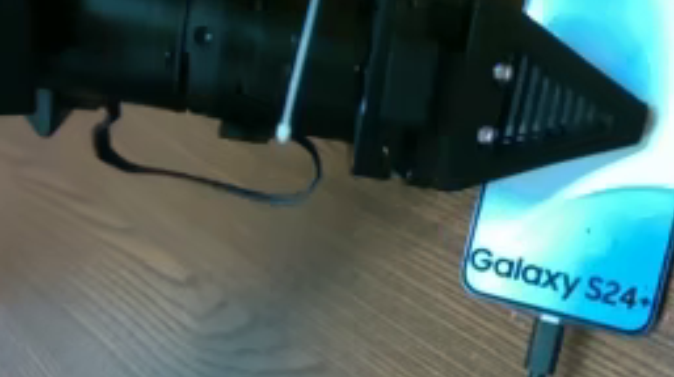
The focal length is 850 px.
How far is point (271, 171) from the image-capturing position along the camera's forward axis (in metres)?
0.506

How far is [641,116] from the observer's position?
29.6 cm

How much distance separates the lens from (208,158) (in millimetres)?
559

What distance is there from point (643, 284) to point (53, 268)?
1.697 feet

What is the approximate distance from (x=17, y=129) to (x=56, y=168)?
9.6 cm

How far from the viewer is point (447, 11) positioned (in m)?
0.275

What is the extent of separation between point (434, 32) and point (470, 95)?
0.023 meters

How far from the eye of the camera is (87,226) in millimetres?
672

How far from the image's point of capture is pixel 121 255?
628 millimetres

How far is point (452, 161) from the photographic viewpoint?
280 millimetres

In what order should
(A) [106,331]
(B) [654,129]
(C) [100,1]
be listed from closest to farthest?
(C) [100,1]
(B) [654,129]
(A) [106,331]

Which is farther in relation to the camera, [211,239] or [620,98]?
[211,239]

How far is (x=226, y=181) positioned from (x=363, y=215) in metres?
0.128

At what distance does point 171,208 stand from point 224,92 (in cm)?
31.0

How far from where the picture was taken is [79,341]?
0.658 meters

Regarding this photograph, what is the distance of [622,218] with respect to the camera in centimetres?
31.1

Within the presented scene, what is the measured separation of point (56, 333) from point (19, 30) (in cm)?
47.1

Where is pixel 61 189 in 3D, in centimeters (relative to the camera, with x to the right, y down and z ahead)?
(-20.6, 0.2, 71.4)

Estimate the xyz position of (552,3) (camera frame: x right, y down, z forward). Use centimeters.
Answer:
(8.6, -7.4, 33.3)

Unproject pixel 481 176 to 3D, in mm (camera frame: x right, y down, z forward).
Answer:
(49, -4, 287)

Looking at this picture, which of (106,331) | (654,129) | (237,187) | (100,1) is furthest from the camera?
(106,331)

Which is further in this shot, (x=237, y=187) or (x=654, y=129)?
(x=237, y=187)

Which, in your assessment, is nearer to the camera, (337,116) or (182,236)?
(337,116)
